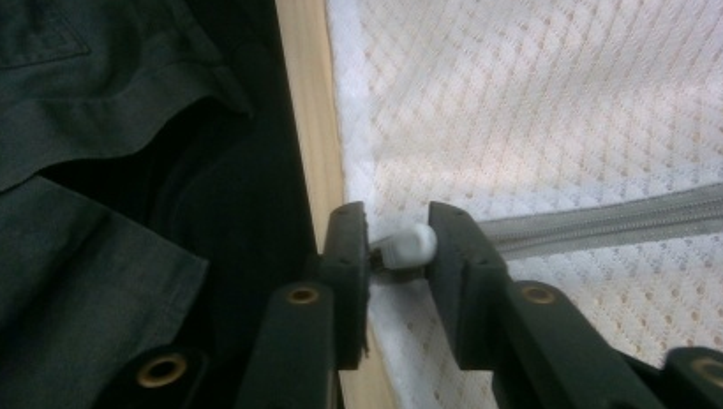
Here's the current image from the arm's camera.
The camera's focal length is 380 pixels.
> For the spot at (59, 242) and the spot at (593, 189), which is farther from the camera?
spot at (59, 242)
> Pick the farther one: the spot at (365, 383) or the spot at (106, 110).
spot at (106, 110)
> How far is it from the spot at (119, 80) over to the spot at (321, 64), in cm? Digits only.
11.2
